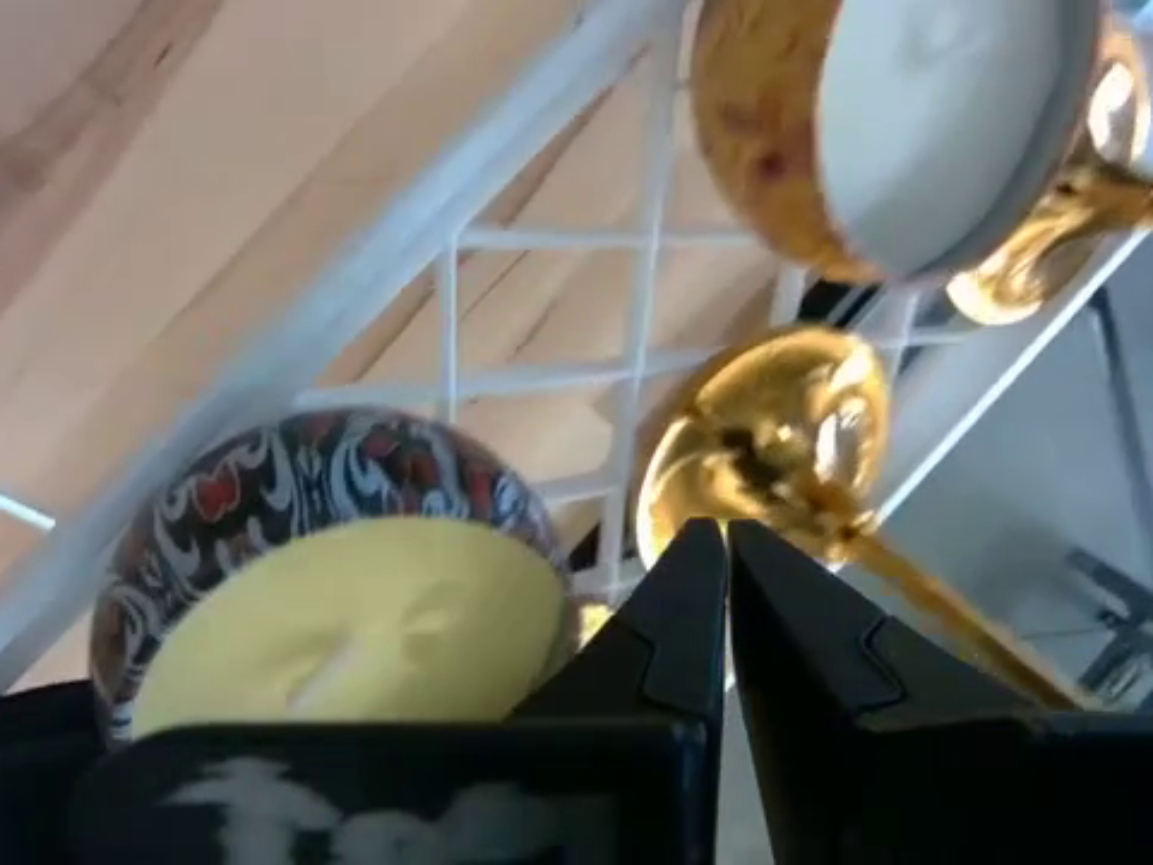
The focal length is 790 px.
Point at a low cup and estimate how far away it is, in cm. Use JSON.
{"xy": [347, 589], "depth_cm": 8.7}
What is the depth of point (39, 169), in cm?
20.1
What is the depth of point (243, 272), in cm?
23.7
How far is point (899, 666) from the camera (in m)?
0.066
